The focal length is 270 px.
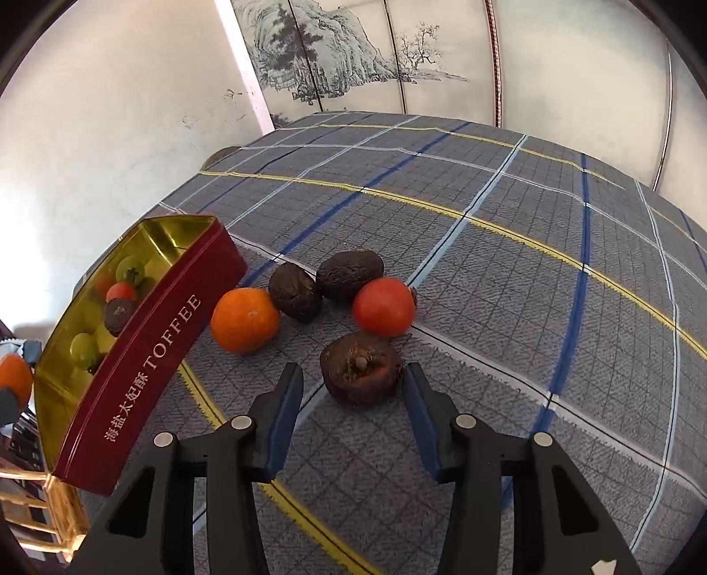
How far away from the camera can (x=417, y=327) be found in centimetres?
14.3

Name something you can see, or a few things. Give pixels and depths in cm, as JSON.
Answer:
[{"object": "dark brown fruit", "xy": [361, 374], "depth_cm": 11.3}, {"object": "red fruit", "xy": [383, 306], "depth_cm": 12.7}, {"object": "grey plaid cloth", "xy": [530, 274], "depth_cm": 14.8}]

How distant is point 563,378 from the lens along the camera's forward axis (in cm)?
10.4

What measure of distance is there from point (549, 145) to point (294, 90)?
1.391m

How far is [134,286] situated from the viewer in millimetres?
220

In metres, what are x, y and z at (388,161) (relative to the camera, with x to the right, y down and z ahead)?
(0.043, -0.163, 0.288)

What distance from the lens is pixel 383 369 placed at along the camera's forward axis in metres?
0.113

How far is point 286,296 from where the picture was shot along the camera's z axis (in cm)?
13.8

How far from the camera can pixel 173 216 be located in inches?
7.94

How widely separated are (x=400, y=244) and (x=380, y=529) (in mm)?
172

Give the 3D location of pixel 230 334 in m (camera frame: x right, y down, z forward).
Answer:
(-0.062, 0.018, 0.129)

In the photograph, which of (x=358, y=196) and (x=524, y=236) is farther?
(x=358, y=196)

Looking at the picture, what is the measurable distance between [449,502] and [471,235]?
6.66 inches

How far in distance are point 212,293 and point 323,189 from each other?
15.8cm

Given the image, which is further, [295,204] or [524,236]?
[295,204]

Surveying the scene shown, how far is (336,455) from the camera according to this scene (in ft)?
0.354

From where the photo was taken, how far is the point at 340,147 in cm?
35.1

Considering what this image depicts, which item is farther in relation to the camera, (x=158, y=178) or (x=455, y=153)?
(x=158, y=178)
